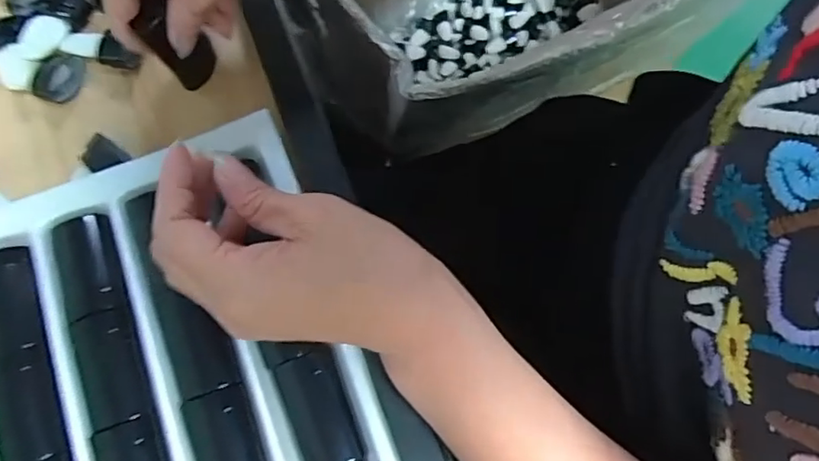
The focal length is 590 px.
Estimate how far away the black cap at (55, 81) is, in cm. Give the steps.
Edge pixels: (33, 78), (85, 78)
Actual size ~ 3.2 cm
Size in the image = 85 - 33 = 52 px
Depth = focal length * actual size / size in the image = 590 * 3.2 / 52 = 36.3 cm
